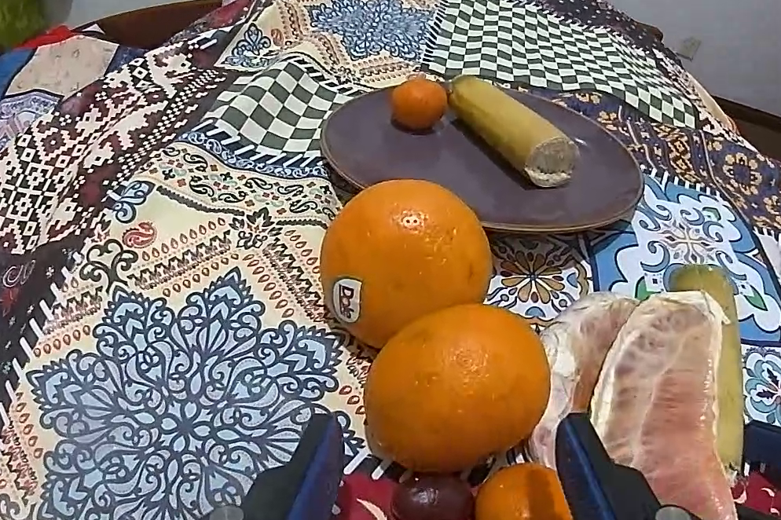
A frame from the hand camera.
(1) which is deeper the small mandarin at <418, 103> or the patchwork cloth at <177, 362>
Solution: The small mandarin, by depth.
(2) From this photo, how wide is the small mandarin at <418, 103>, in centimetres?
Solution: Roughly 3.7 cm.
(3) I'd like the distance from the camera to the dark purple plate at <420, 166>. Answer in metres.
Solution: I'd say 0.270 m.
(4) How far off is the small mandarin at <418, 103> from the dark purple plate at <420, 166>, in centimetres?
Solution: Just about 5.4 cm.
